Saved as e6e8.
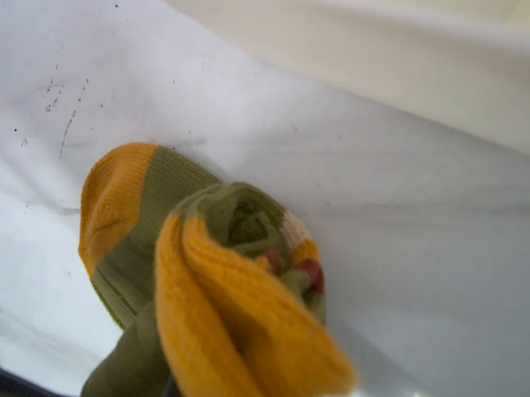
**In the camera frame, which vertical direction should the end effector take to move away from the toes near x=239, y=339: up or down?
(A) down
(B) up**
(A) down

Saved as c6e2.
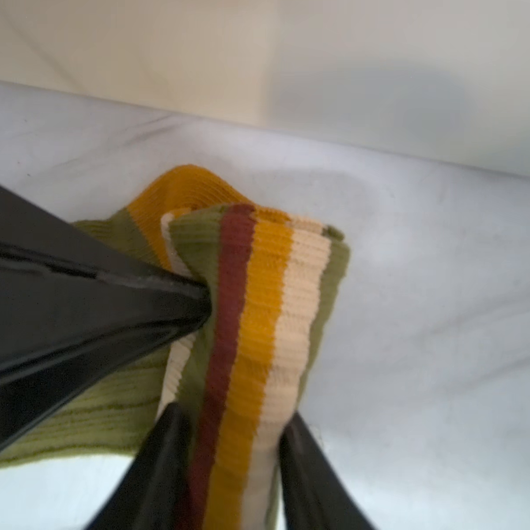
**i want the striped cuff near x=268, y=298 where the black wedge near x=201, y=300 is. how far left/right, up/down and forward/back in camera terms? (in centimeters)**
left: 1.8 centimetres; down: 0.3 centimetres; forward: 1.8 centimetres

